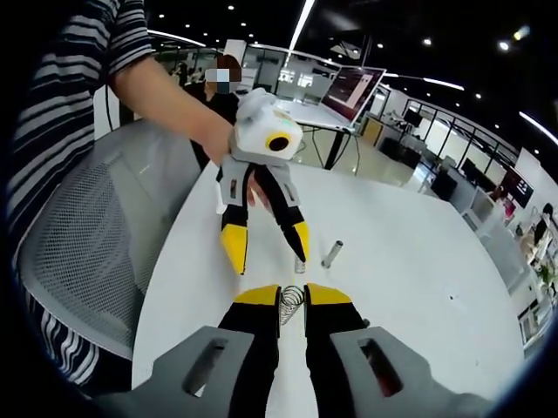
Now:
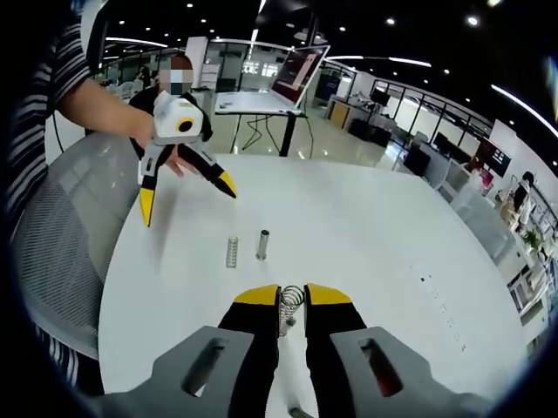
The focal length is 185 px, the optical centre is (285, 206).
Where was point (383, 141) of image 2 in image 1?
[412, 162]
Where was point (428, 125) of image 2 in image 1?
[457, 150]
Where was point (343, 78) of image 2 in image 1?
[377, 95]
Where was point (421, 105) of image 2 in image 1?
[451, 129]
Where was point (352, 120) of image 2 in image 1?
[384, 139]
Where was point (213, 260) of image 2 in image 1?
[280, 265]
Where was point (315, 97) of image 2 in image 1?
hidden
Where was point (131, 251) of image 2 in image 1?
[186, 247]
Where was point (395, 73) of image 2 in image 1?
[428, 94]
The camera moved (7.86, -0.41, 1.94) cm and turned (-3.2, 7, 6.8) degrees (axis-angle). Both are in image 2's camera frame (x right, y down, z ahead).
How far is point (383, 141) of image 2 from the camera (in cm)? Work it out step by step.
In image 1: (412, 162)
Lens distortion: too large to triangulate
Depth by eye ≈ 447.2 cm
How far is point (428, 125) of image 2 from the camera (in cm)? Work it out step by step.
In image 1: (457, 150)
Lens distortion: too large to triangulate
Depth by eye ≈ 375.7 cm
